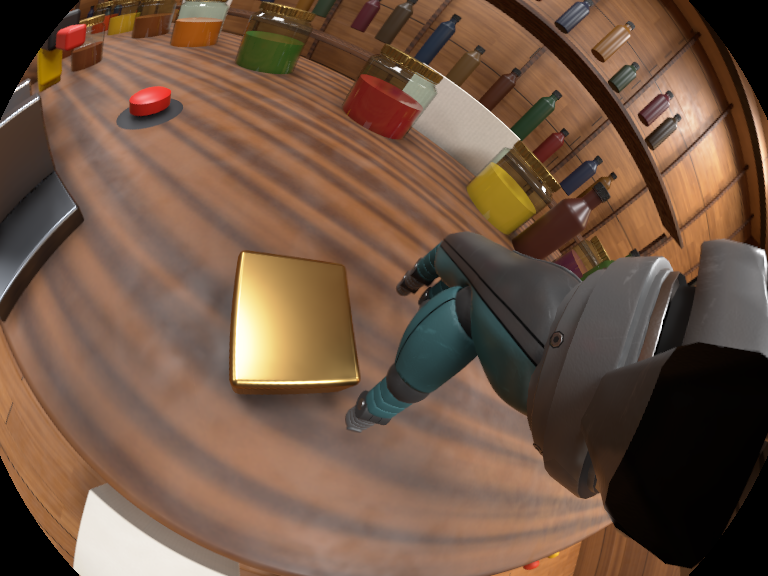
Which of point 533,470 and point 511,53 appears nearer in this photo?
point 533,470

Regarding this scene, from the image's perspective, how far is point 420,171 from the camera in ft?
1.445

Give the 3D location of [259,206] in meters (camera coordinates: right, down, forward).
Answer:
(-0.122, -0.080, 0.217)

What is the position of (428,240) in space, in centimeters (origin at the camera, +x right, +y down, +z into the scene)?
(6.0, -6.4, 33.2)

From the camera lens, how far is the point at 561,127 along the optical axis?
1.317m

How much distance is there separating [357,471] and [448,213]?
38.8 centimetres

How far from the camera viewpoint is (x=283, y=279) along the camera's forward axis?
0.153 metres

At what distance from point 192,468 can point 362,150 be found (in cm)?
44.4

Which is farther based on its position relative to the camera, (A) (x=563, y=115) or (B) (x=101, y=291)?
(A) (x=563, y=115)

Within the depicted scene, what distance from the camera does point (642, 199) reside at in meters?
1.323

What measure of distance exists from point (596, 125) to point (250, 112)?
2.270 meters

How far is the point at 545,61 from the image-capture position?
1004 millimetres

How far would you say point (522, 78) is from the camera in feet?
3.864

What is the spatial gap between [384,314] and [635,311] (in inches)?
8.30

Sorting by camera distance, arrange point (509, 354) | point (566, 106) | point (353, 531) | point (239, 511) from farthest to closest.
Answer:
point (566, 106)
point (353, 531)
point (239, 511)
point (509, 354)

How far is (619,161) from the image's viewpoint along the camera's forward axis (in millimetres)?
1245

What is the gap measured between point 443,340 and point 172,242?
0.700ft

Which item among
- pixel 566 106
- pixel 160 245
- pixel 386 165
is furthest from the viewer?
pixel 566 106

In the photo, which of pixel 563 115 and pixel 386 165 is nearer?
pixel 386 165

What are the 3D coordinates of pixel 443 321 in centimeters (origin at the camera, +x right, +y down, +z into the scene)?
(2.1, 1.2, 8.8)

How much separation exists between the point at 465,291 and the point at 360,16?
1602 millimetres

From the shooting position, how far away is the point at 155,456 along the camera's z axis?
84 millimetres

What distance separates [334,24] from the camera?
118.7cm
